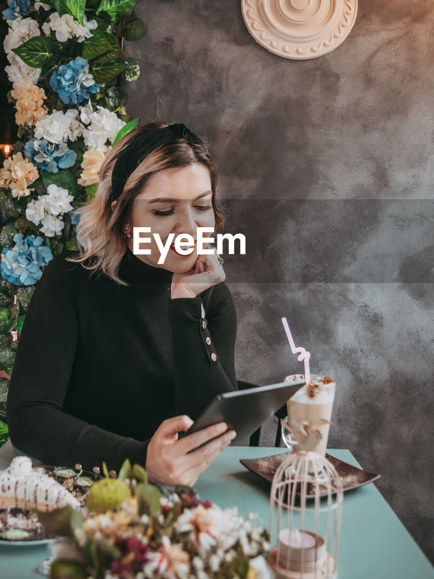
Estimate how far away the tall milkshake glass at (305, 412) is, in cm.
113.2
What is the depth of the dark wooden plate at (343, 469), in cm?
117.5
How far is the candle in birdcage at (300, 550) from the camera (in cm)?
79.1
